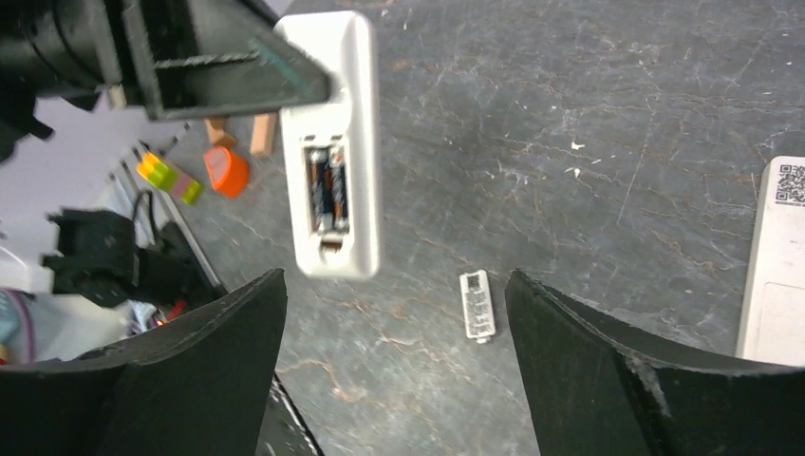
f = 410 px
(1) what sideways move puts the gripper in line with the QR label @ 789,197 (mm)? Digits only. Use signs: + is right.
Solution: 250
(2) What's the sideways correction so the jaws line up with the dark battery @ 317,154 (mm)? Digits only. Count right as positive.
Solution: -39
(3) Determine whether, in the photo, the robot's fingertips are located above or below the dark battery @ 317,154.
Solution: below
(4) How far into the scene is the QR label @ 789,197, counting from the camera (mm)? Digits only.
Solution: 260
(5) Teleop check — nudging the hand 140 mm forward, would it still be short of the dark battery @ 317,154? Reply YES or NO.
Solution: NO
